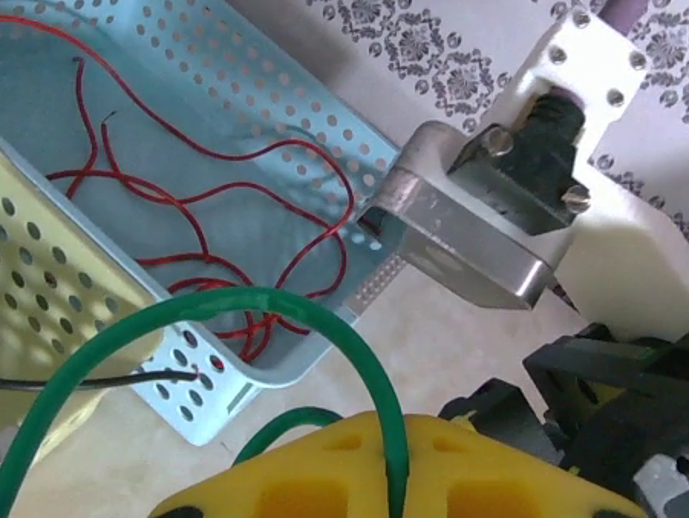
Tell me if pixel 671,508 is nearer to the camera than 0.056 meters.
No.

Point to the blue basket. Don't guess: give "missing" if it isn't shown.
294,112

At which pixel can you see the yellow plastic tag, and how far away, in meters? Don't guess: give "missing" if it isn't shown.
missing

